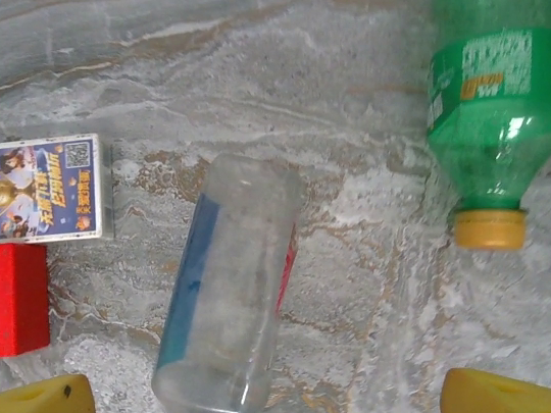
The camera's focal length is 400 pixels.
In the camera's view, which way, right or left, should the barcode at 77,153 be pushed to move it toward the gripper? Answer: Right
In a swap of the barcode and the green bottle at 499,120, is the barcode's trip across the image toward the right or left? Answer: Right
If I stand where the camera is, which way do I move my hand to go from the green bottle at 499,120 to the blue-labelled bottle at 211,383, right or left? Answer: Left
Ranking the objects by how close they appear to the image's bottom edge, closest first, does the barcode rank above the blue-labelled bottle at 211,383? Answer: No
